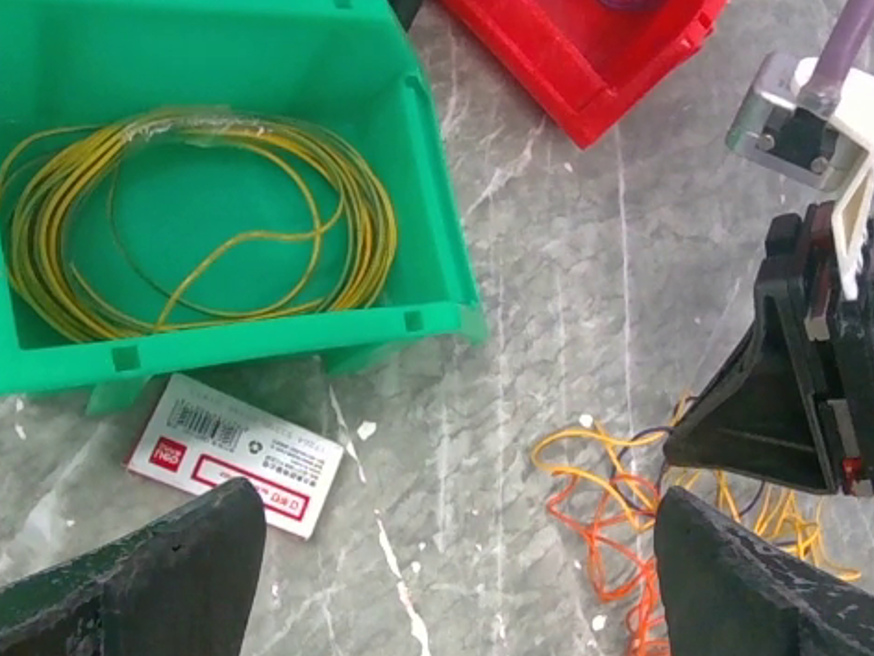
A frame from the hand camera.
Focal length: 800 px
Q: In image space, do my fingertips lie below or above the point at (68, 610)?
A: Above.
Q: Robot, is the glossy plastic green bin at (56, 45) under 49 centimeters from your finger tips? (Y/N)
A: Y.
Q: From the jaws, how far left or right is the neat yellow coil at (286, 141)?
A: Left by 7.7 centimeters.
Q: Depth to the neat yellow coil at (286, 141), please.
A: 31.8 centimeters.
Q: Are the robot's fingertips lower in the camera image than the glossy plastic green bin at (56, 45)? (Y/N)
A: Y.
